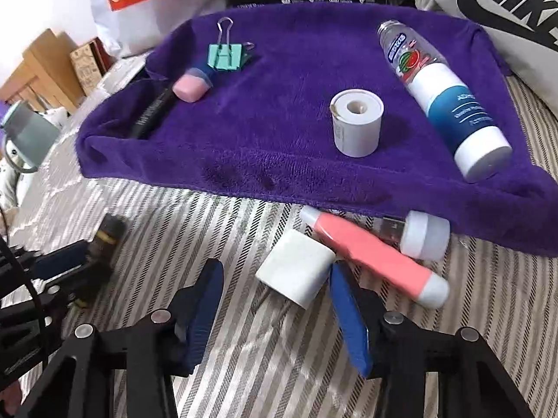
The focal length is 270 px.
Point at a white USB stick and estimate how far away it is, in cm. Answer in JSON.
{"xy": [423, 235], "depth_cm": 10.8}
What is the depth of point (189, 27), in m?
0.27
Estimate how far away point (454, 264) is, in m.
0.12
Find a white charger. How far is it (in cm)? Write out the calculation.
Position in the image: (297, 274)
Edges: (280, 293), (314, 239)
Apparent span = sqrt((314 - 280)^2 + (293 - 239)^2) = 64 px
Physical span: about 2.8 cm
Distance = focal length * physical span / apparent span = 270 * 2.8 / 64 = 11.8 cm
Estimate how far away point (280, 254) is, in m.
0.12
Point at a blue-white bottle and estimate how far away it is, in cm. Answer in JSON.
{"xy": [451, 104], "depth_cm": 12.3}
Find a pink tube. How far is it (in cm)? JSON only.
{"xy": [375, 256], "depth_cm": 11.8}
